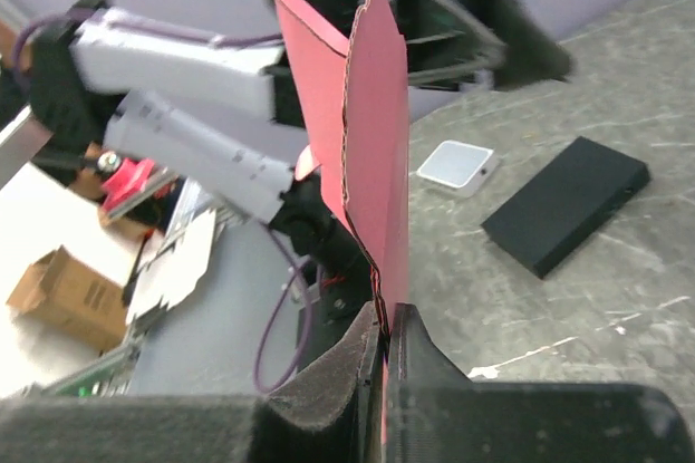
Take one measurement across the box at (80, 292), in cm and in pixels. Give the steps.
Real size: about 34.3 cm
Edge pixels: (59, 328), (94, 271)
Apparent size = sqrt((94 - 59)^2 + (328 - 271)^2) = 67 px
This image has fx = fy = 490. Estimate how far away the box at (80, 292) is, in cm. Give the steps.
Depth = focal length * real size / apparent size = 490 * 34.3 / 67 = 250.9 cm
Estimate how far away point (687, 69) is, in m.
0.573
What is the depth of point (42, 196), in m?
2.851
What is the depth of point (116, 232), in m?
3.200
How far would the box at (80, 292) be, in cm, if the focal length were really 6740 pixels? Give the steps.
Depth = focal length * real size / apparent size = 6740 * 34.3 / 67 = 3450.5 cm
